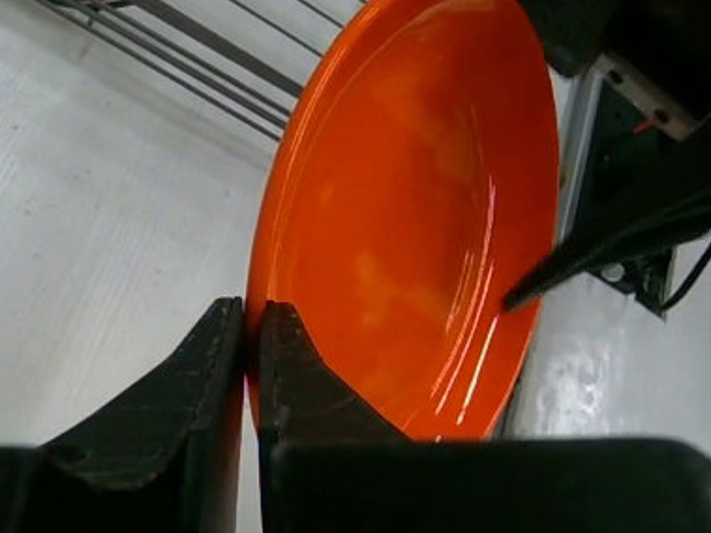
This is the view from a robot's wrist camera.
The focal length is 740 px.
point column 173, row 2 camera depth - 18.1 inches
viewer distance to point column 197, row 515 - 2.8 inches
range to point column 588, row 319 - 23.5 inches
measured depth of point column 44, row 92 - 16.0 inches
